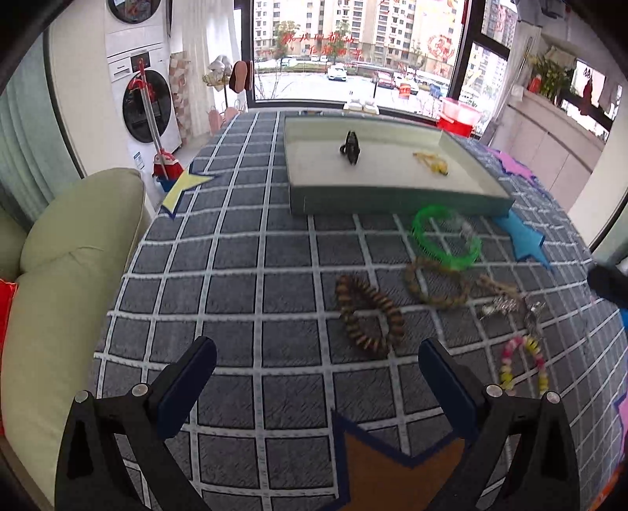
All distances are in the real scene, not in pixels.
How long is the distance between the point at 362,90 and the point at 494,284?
207.8 cm

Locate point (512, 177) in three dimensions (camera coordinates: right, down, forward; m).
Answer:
(0.408, -0.189, 0.353)

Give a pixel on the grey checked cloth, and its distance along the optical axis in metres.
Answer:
[243, 275], 0.181 metres

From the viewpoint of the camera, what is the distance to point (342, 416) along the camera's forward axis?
0.407ft

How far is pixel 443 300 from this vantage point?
0.17 meters

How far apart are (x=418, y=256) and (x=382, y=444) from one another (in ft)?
0.50

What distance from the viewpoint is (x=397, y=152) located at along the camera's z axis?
1.055 feet

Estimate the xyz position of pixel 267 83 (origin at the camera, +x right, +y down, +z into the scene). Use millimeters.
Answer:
(-409, -1542, 1559)

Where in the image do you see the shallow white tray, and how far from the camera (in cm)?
(392,199), 21.7 cm

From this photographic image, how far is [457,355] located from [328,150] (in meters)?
0.29

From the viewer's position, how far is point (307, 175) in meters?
0.26

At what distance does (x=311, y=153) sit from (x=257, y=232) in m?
0.16

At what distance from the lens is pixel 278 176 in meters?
0.27

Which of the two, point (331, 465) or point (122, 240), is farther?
point (122, 240)

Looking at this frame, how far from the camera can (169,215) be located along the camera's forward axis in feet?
0.73

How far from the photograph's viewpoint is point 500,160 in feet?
1.30

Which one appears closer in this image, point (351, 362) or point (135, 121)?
point (351, 362)

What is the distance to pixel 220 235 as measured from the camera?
205mm

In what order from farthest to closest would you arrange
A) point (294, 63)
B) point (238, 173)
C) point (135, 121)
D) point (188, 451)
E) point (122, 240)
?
point (294, 63) > point (135, 121) > point (122, 240) > point (238, 173) > point (188, 451)
